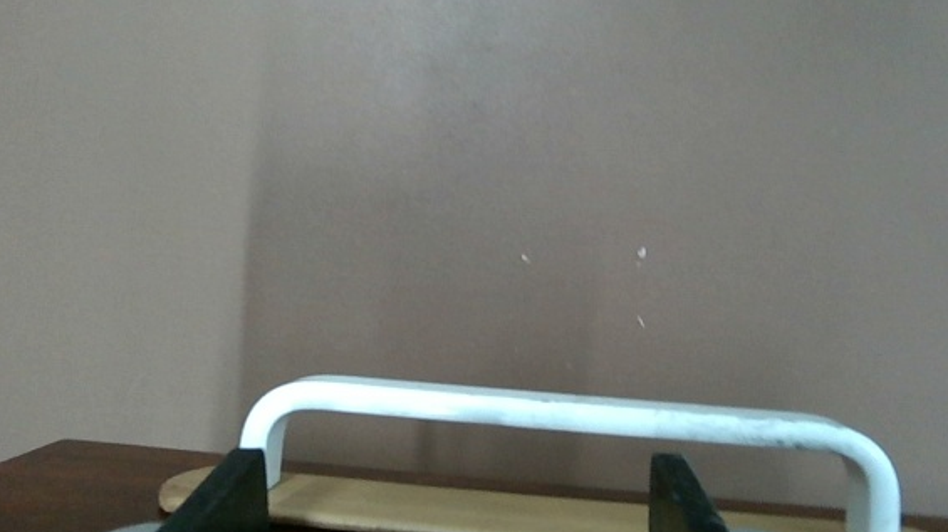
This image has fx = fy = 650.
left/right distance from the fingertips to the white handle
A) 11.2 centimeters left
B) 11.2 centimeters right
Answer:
B
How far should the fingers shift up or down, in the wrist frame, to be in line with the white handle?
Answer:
1.2 centimeters down
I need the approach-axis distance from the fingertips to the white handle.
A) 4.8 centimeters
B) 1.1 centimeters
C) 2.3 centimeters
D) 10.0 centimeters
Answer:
B
